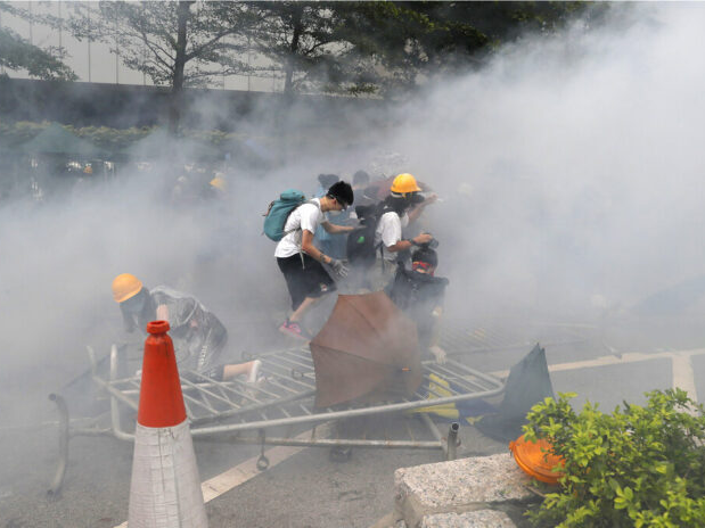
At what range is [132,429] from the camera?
9.51 ft

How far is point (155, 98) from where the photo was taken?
7219 millimetres

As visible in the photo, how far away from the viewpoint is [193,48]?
664 centimetres

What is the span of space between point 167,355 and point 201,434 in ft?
2.89

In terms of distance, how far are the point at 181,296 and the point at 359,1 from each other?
18.2ft

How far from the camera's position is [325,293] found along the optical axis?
4.05 meters

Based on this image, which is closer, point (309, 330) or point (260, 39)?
point (309, 330)

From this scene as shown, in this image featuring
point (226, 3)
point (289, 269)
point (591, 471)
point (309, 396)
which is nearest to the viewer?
point (591, 471)

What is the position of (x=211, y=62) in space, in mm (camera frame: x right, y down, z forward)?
(-1616, -2313, 6782)

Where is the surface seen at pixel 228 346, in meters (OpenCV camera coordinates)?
(-0.96, 0.64, 4.57)

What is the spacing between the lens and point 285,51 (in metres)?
7.30

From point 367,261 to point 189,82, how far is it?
3.84 meters

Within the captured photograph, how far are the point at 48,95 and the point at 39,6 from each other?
151 cm

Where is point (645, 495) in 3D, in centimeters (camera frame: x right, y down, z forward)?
(74, 59, 149)

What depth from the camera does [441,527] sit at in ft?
5.62

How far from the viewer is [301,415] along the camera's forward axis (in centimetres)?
281

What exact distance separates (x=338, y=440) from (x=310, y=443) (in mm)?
136

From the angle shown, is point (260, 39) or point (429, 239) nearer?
point (429, 239)

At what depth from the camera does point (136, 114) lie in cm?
781

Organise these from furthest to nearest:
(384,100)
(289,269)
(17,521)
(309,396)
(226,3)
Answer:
1. (384,100)
2. (226,3)
3. (289,269)
4. (309,396)
5. (17,521)

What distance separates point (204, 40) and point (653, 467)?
6.50 m

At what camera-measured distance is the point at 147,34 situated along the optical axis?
6.33 m
